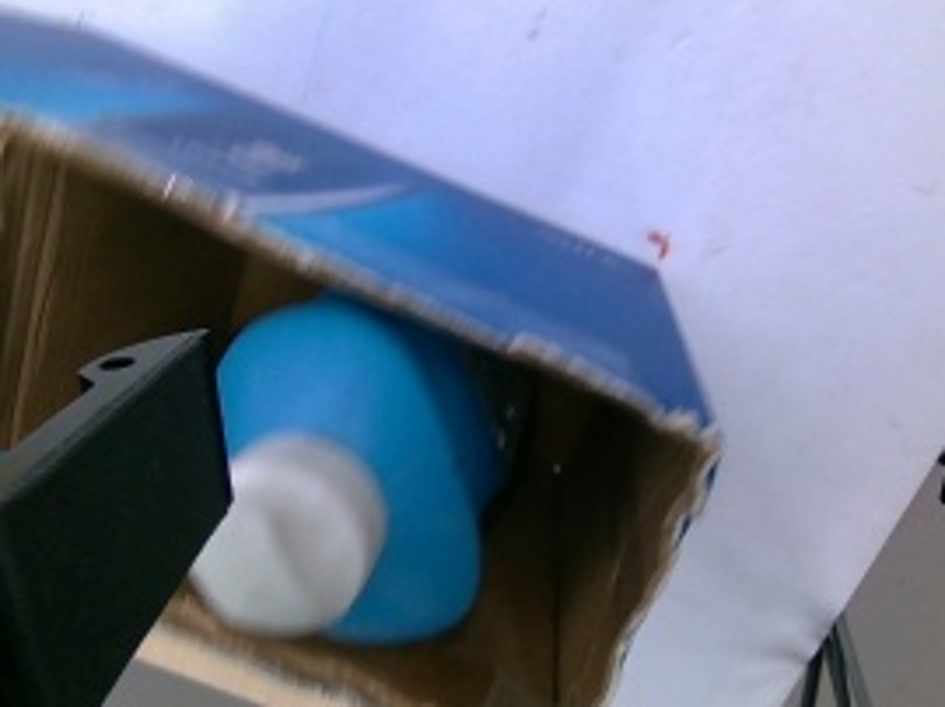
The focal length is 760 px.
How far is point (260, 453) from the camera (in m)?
0.134
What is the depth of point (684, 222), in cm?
30.0
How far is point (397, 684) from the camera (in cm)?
18.2
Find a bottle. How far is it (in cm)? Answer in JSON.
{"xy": [372, 421], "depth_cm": 14.7}
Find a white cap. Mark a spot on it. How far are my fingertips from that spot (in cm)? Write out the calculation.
Where the fingertips would meet: at (583, 393), depth ≈ 11.4 cm
White cap: at (285, 565), depth ≈ 12.8 cm
Forward = object depth - fingertip depth = 12.8 - 11.4 = 1.4 cm
Right of the fingertips ≈ -4.9 cm
Down from the fingertips ≈ 3.0 cm
Straight-line distance = √(forward² + right² + down²) = √(1.4² + (-4.9)² + 3.0²) = 5.9 cm
